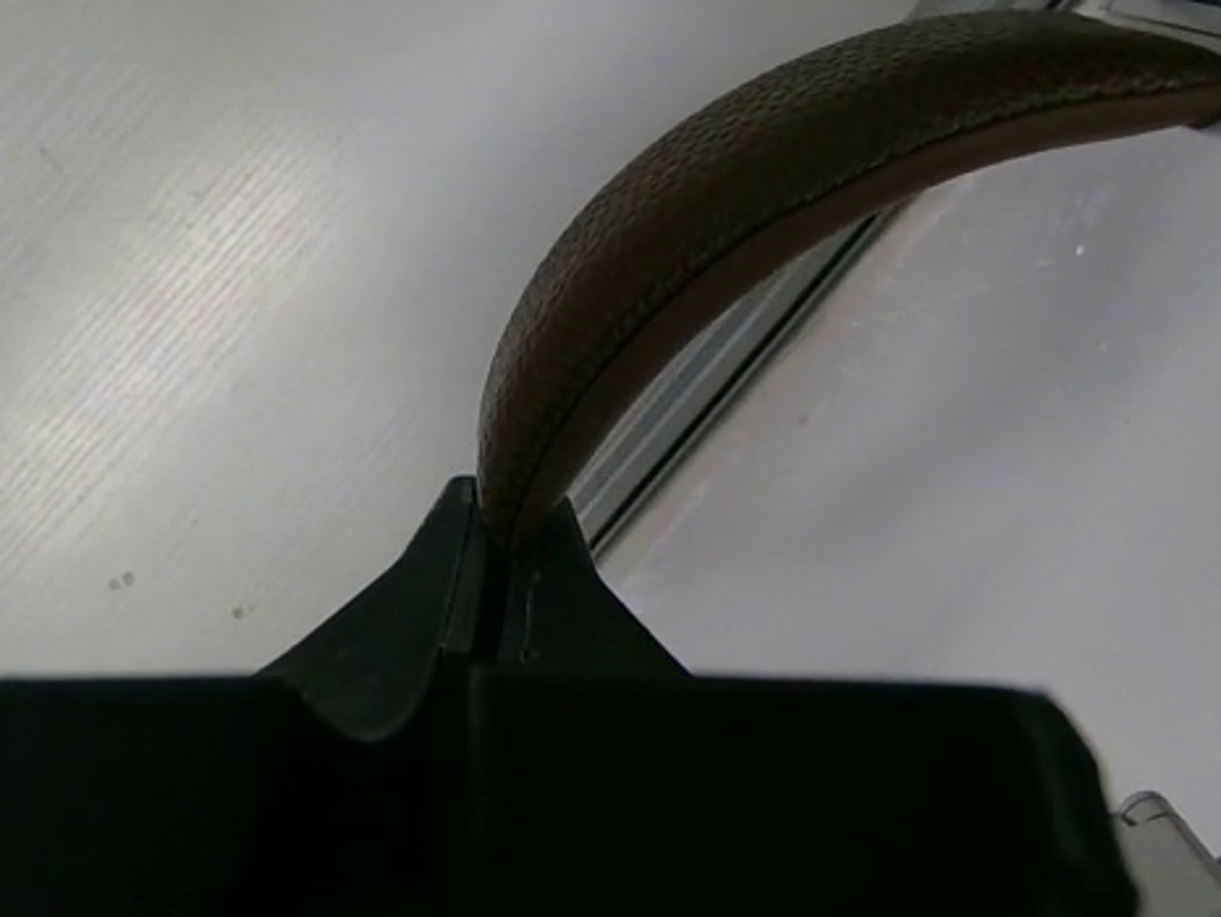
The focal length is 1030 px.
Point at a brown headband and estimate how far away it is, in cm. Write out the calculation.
Location: (900, 108)
Opposite edges: (483, 406), (1106, 24)
Size in the image = √((1106 - 483)² + (406 - 24)²) = 731 px
Physical size ≈ 8.0 cm
Depth = focal length · physical size / size in the image = 1030 · 8.0 / 731 = 11.3 cm
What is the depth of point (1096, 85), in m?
0.104
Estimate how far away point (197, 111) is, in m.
0.325
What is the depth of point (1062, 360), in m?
0.383
